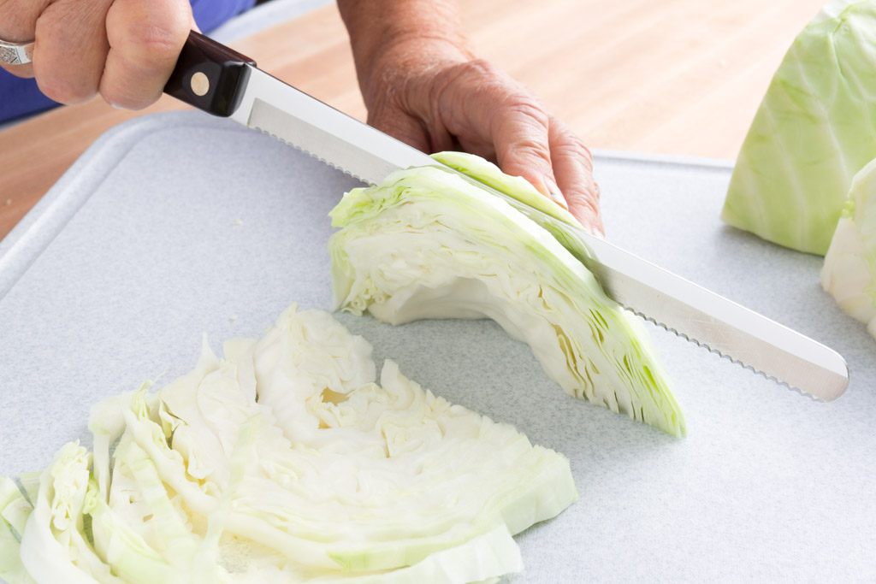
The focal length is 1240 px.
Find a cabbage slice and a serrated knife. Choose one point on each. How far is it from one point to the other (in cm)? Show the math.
Cabbage slice: at (495, 282), depth ≈ 44.7 cm
Serrated knife: at (612, 268), depth ≈ 42.3 cm
Difference across the image ≈ 3.9 cm
Depth difference = 44.7 − 42.3 = 2.4 cm
Straight-line distance = √(difference across the image² + depth difference²) = √(3.9² + 2.4²) = 4.6 cm
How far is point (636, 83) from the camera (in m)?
0.638
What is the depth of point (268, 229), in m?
0.531
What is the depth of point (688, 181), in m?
0.559
